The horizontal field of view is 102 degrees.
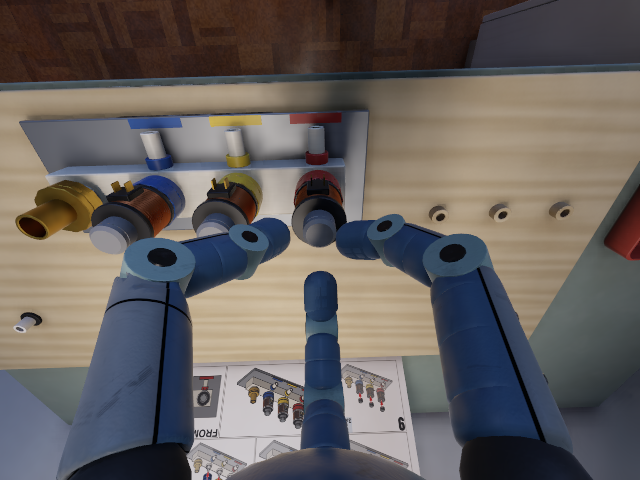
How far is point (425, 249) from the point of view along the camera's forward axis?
84 mm

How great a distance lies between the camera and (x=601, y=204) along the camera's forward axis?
0.259 meters

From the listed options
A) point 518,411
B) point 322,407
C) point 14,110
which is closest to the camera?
point 518,411

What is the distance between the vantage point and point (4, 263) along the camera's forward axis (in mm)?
282

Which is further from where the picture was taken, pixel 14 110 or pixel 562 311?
pixel 562 311

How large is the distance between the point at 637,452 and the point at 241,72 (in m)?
1.383

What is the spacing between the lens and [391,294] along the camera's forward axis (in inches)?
12.52

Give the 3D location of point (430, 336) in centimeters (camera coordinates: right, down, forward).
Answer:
(15.3, 13.3, 36.2)

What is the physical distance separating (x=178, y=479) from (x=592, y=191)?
0.363 metres

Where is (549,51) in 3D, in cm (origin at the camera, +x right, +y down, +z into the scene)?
(53.6, -44.1, 61.2)

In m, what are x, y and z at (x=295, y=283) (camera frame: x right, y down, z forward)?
(-0.029, 0.051, 0.306)

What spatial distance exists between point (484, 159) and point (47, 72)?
1.441 m

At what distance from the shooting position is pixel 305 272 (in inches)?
11.70

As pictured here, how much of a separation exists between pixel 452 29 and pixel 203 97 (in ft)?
3.554

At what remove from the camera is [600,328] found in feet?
1.243

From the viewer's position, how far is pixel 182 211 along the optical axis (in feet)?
0.702

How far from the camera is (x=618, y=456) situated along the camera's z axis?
447mm

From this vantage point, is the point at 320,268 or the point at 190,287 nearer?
the point at 190,287

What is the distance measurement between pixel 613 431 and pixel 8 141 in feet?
3.081

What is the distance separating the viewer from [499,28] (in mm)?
773

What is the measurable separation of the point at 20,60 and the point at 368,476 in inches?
60.72

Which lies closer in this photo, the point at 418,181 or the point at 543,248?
the point at 418,181

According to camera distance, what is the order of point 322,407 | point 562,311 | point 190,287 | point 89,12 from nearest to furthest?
point 190,287, point 322,407, point 562,311, point 89,12
